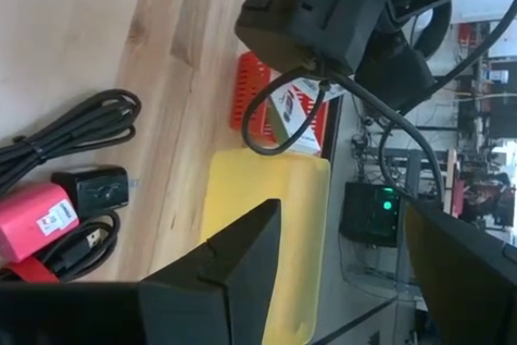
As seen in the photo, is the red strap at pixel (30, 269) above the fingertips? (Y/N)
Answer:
N.
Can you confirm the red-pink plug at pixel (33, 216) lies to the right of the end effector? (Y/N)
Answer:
N.
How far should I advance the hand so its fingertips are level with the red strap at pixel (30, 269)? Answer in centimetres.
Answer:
8.3 centimetres.
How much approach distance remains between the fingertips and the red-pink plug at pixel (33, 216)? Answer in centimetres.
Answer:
8.6 centimetres.
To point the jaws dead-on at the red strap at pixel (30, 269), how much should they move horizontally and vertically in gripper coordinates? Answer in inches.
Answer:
Left: 7.4 inches and down: 3.6 inches.
